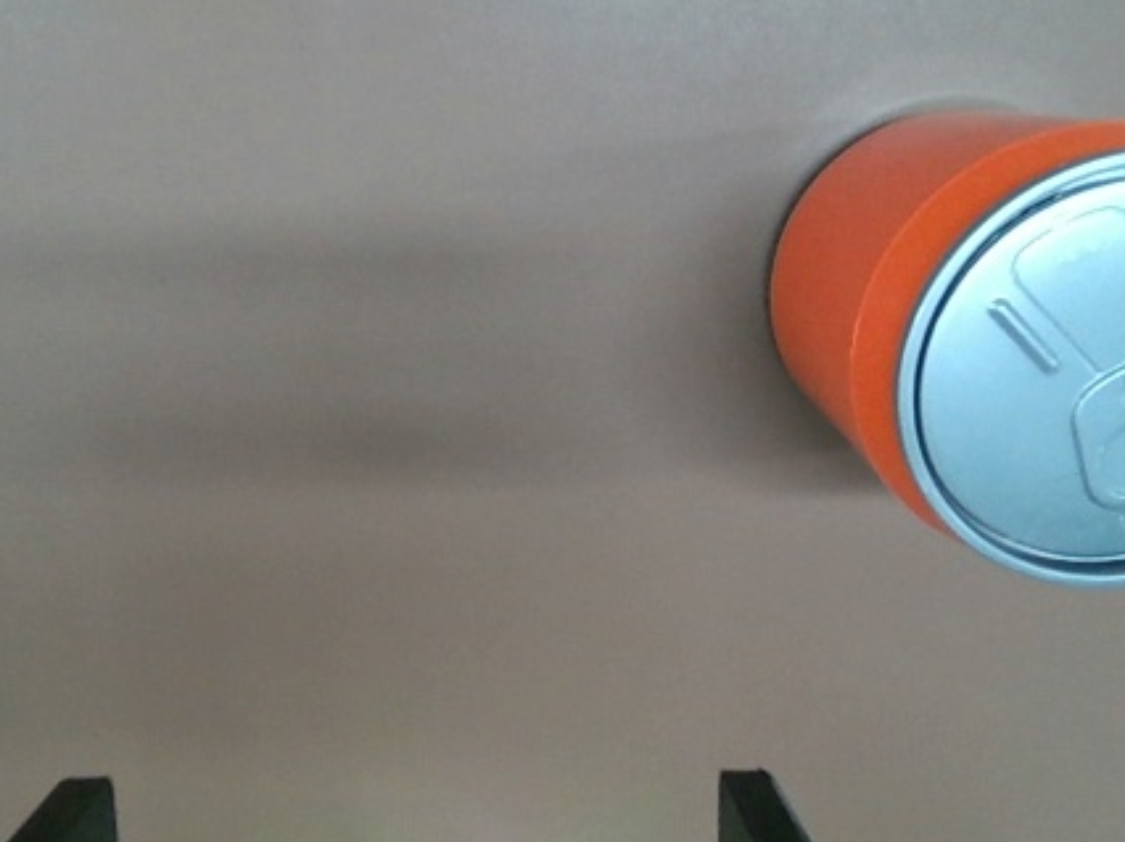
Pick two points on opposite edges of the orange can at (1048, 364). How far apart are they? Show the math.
Actual size ≈ 17.5 cm
Endpoints: (1048, 117), (1048, 576)
Size in pixels = 576 − 117 = 459 px
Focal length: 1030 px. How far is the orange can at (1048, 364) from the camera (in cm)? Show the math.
Depth = focal length × actual size / size in pixels = 1030 × 17.5 / 459 = 39.3 cm
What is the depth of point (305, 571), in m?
0.646
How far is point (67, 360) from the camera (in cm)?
61.5
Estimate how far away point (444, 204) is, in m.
0.568
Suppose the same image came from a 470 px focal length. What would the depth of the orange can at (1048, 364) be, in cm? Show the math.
Depth = focal length × actual size / size in pixels = 470 × 17.5 / 459 = 17.9 cm
